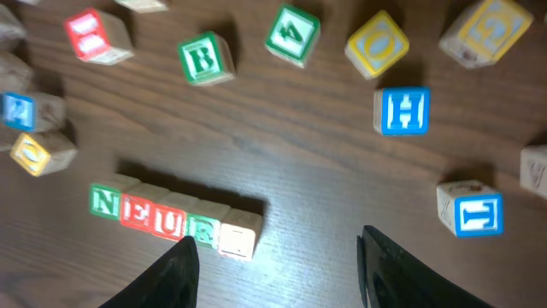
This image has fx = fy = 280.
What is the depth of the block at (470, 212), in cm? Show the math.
Actual size ≈ 4.1 cm
Endpoints: (468, 181), (472, 236)
Apparent size = sqrt((472 - 468)^2 + (236 - 181)^2) = 55 px
Depth = focal length * actual size / apparent size = 280 * 4.1 / 55 = 20.9 cm
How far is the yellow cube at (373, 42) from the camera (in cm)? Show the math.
Actual size ≈ 3.1 cm
Endpoints: (361, 27), (391, 64)
Apparent size = sqrt((391 - 361)^2 + (64 - 27)^2) = 48 px
Depth = focal length * actual size / apparent size = 280 * 3.1 / 48 = 18.1 cm
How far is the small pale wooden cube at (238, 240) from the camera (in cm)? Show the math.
Actual size ≈ 3.9 cm
Endpoints: (234, 257), (245, 211)
Apparent size = sqrt((245 - 234)^2 + (257 - 211)^2) = 47 px
Depth = focal length * actual size / apparent size = 280 * 3.9 / 47 = 23.2 cm
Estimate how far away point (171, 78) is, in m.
0.241
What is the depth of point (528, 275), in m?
0.224
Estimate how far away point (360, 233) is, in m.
0.241
